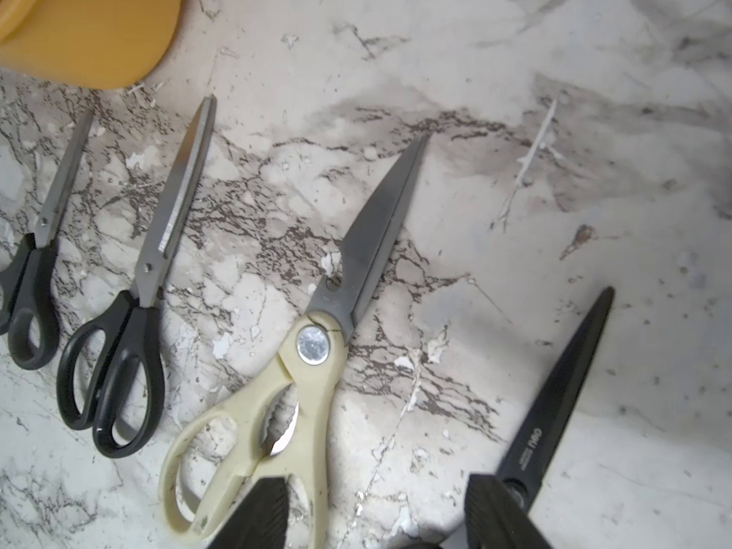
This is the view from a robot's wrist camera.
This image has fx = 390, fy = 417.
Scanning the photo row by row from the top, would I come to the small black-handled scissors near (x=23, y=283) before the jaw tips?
yes
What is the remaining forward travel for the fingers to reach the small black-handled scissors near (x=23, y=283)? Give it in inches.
4.8 in
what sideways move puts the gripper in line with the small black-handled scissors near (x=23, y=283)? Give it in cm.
18.4 cm to the left
